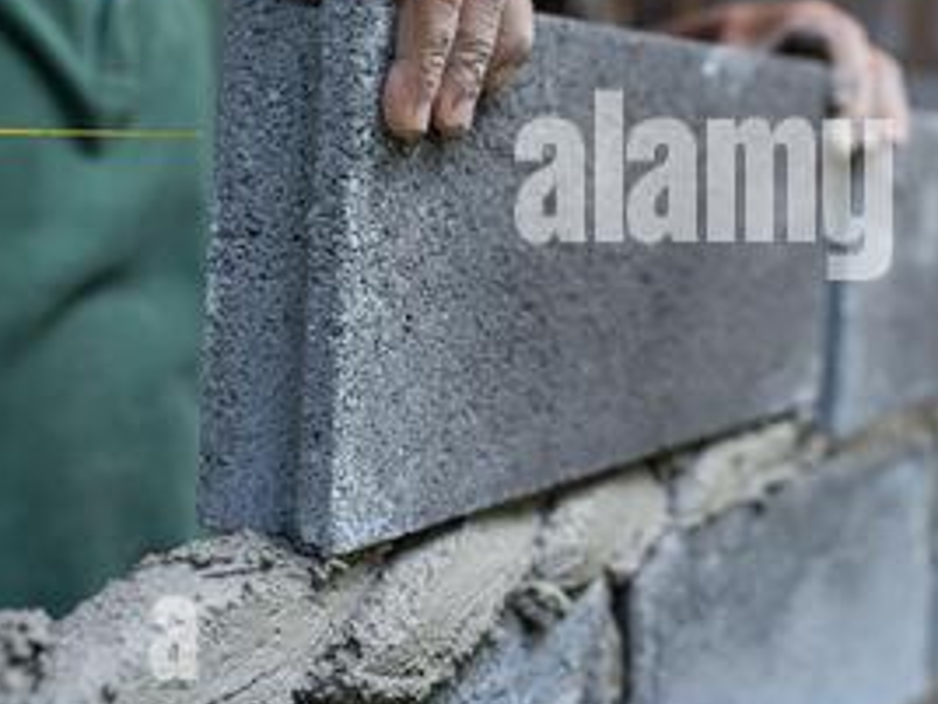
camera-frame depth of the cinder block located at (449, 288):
1.200 meters
